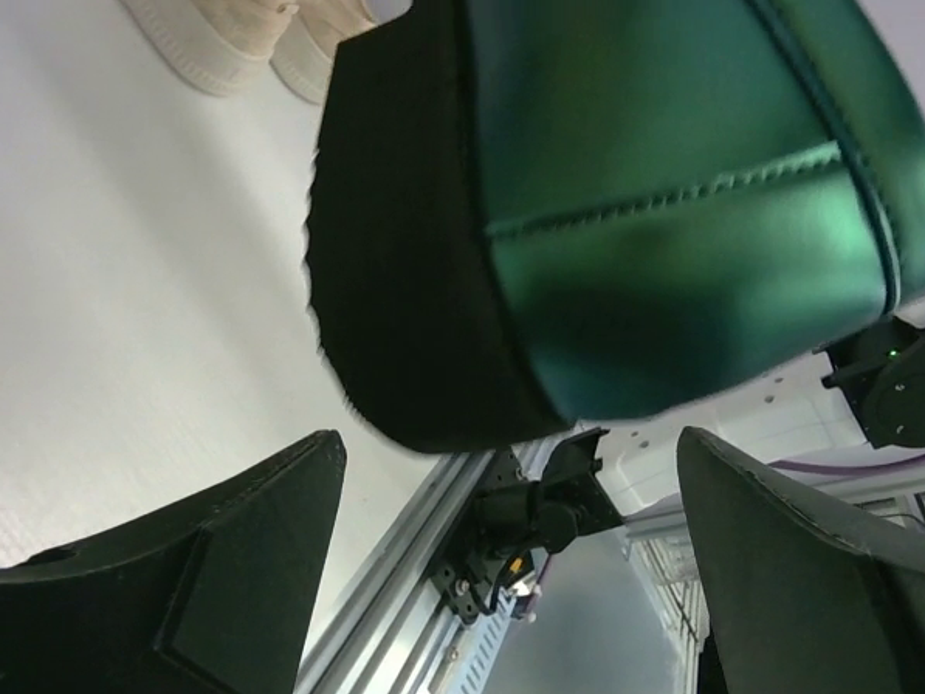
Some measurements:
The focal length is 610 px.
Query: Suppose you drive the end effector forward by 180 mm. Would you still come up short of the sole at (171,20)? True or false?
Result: true
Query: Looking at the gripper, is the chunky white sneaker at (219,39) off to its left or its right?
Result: left
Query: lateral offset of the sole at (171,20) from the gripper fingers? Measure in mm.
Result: 233 mm to the left
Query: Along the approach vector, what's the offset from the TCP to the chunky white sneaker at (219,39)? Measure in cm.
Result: 36.1 cm
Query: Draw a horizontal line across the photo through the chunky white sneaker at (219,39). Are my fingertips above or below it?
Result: below
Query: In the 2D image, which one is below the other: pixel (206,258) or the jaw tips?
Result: the jaw tips
